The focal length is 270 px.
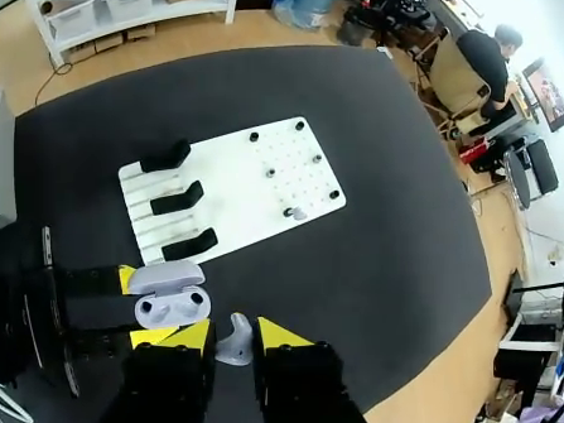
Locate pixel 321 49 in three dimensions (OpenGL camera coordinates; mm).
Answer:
(96, 348, -498)

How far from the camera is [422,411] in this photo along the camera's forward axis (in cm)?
96.6

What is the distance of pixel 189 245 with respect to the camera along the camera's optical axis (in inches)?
11.63

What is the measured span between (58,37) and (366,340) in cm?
190.4

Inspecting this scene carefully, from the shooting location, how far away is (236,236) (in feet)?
1.110

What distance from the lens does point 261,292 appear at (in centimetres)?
33.4

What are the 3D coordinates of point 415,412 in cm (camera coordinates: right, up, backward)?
(74.1, -99.6, -95.2)

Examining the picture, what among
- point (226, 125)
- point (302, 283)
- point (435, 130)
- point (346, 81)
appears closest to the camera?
point (302, 283)

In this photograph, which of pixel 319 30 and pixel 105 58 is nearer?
pixel 105 58

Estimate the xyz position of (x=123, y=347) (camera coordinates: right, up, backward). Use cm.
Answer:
(-10.4, -9.2, -13.8)

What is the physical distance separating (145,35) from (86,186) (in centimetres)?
148.6

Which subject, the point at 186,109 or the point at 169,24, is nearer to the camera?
the point at 186,109

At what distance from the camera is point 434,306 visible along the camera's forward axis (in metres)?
0.417

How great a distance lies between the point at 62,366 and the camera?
0.115 m

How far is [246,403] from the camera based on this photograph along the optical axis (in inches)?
11.31

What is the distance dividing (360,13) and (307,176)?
6.099 ft

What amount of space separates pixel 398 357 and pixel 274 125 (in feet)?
1.406

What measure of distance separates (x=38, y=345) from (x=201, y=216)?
24.6cm

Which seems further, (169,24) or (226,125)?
(169,24)

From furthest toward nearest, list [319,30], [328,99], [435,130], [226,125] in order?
[319,30], [435,130], [328,99], [226,125]

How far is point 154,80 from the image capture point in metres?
0.370

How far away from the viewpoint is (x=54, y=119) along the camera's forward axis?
301mm

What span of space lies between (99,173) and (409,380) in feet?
1.988
